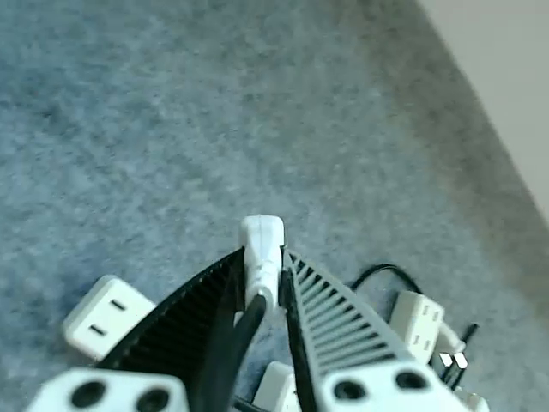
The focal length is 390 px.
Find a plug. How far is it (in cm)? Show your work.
Position in the image: (262, 232)
Endpoints: (244, 263), (281, 263)
Size in the image = 281 - 244 = 37 px
Actual size ~ 1.2 cm
Depth = focal length * actual size / size in the image = 390 * 1.2 / 37 = 12.6 cm
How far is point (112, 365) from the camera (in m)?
0.080
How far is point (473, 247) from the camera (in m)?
0.381
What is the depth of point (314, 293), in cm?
10.4
